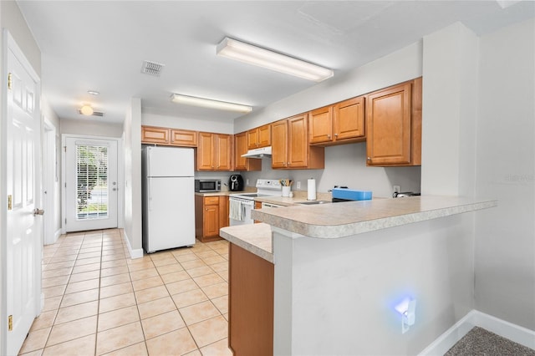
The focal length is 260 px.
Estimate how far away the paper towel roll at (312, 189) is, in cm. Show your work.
Edge pixels: (311, 178), (311, 200)
Actual size ≈ 31.8 cm
Apparent size = 200 - 178 = 22 px
Depth = focal length × actual size / apparent size = 260 × 31.8 / 22 = 375.8 cm
